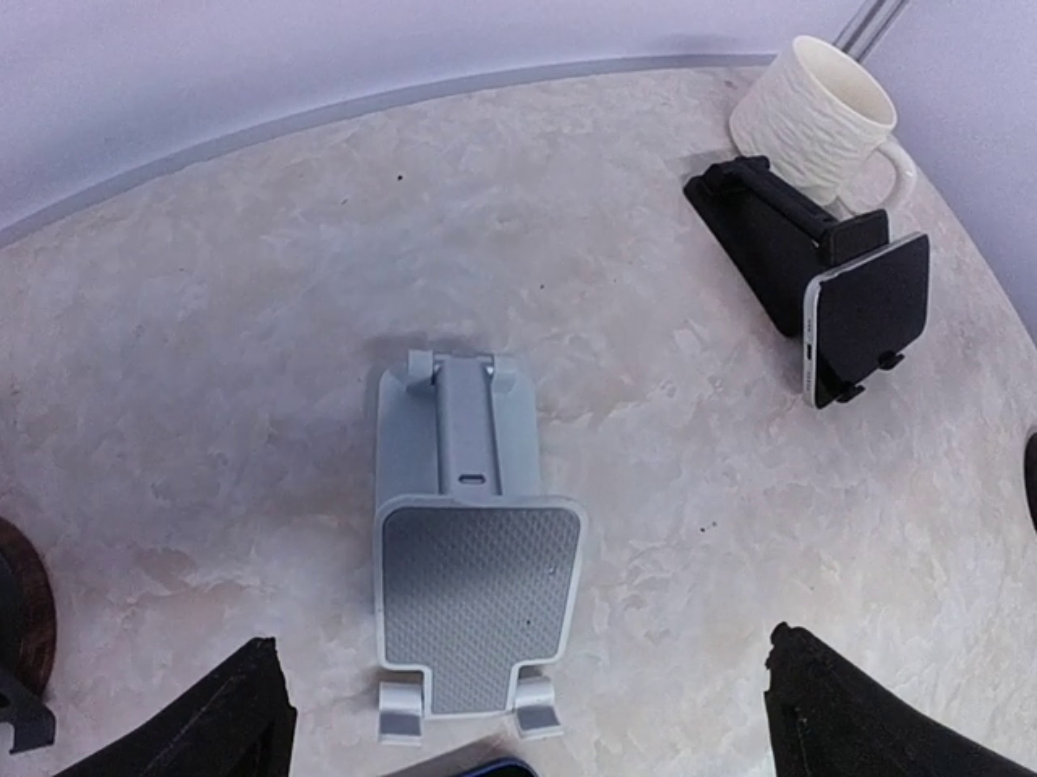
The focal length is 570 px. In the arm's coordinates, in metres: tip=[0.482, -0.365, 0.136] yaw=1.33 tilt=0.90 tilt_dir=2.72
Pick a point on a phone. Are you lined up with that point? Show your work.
Phone: pixel (866, 308)
Where the gripper would land if it went straight down: (464, 655)
Error right in the picture ≈ 0.206 m
Error up in the picture ≈ 0.154 m
Picture right, in the arm's axes = (cos(yaw), sin(yaw)) = (cos(1.33), sin(1.33)) = (0.238, 0.971)
Picture up, in the arm's axes = (-sin(yaw), cos(yaw)) = (-0.971, 0.238)
Move = error right × picture right + error up × picture up = 0.206 × (0.238, 0.971) + 0.154 × (-0.971, 0.238) = (-0.101, 0.237) m
New position = tip + move = (0.482, -0.365) + (-0.101, 0.237) = (0.381, -0.128) m
Distance to move = √((-0.101)² + 0.237²) = 0.258 m
Lined up (within 0.02 m)? 0.258 ≥ 0.02, so no
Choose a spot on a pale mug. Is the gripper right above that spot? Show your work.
Pale mug: pixel (815, 114)
Where the gripper would land if it went straight down: (464, 655)
Error right in the picture ≈ 0.202 m
Error up in the picture ≈ 0.281 m
Picture right, in the arm's axes = (cos(yaw), sin(yaw)) = (cos(1.33), sin(1.33)) = (0.238, 0.971)
Picture up, in the arm's axes = (-sin(yaw), cos(yaw)) = (-0.971, 0.238)
Move = error right × picture right + error up × picture up = 0.202 × (0.238, 0.971) + 0.281 × (-0.971, 0.238) = (-0.225, 0.263) m
New position = tip + move = (0.482, -0.365) + (-0.225, 0.263) = (0.257, -0.102) m
Distance to move = √((-0.225)² + 0.263²) = 0.346 m
Lined up (within 0.02 m)? 0.346 ≥ 0.02, so no
